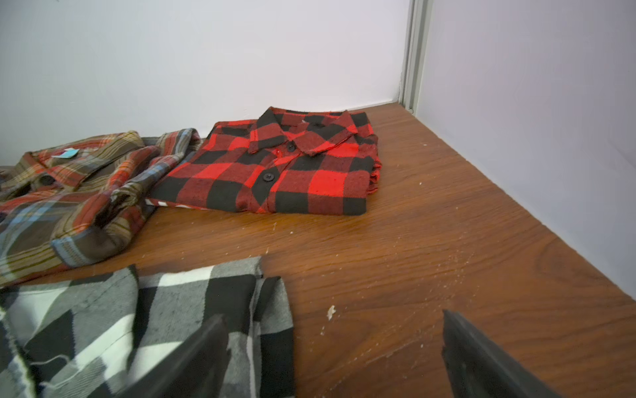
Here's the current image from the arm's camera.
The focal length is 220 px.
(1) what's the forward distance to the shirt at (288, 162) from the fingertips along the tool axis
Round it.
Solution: 10 in forward.
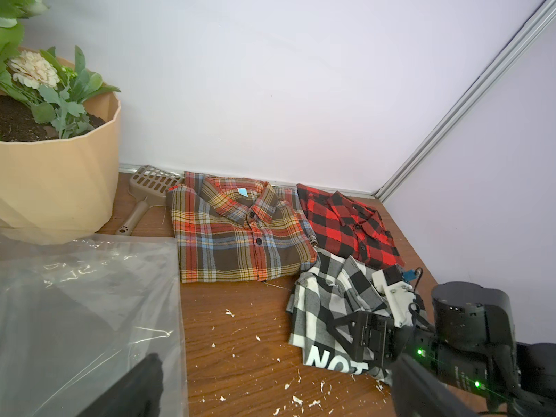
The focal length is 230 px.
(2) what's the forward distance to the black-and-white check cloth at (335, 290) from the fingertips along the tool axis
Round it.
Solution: 12 in forward.
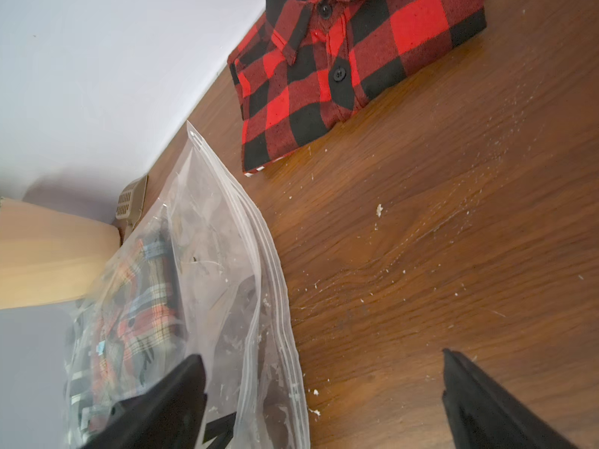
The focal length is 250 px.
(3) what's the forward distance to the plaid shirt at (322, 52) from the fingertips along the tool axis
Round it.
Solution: 11 in forward.
